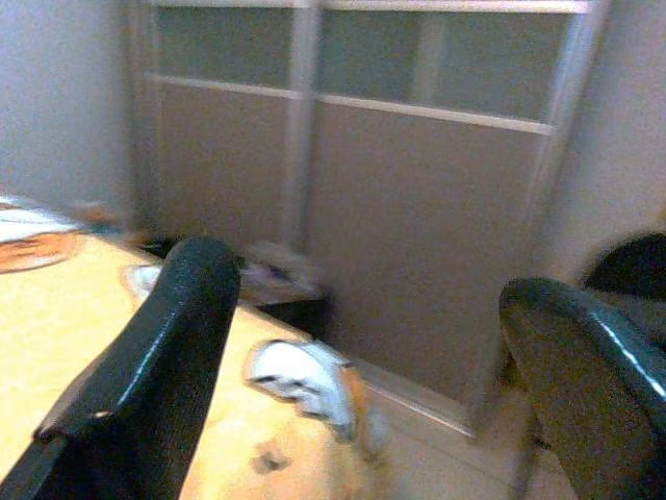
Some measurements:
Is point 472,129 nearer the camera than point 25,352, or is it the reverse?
point 25,352
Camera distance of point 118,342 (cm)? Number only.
6.5
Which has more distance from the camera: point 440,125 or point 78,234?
point 440,125
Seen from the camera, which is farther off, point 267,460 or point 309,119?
point 309,119
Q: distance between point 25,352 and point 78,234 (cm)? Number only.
25.0
